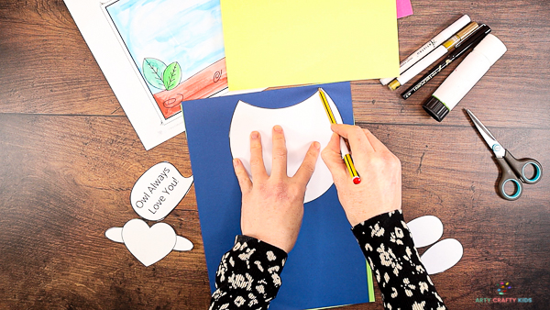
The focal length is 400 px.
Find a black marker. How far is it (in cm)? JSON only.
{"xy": [450, 59], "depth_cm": 49.5}
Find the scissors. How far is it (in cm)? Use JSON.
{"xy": [509, 163], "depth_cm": 51.1}
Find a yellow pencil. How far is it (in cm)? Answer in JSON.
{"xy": [342, 141], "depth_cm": 47.3}
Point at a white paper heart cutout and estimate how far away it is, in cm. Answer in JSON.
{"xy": [148, 240], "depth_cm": 51.2}
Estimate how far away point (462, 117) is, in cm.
50.8
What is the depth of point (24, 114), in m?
0.505
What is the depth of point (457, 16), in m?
0.504
